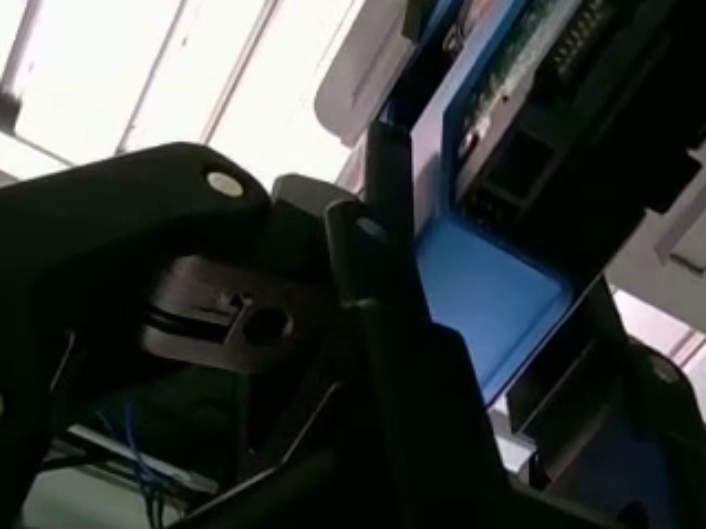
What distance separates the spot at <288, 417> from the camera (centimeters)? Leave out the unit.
10.2
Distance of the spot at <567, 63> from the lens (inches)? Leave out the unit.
4.1
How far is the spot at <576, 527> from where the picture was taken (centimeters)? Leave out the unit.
8.7
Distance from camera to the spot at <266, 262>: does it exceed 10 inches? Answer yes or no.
no
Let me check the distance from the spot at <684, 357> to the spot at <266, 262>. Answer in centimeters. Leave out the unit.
23.5
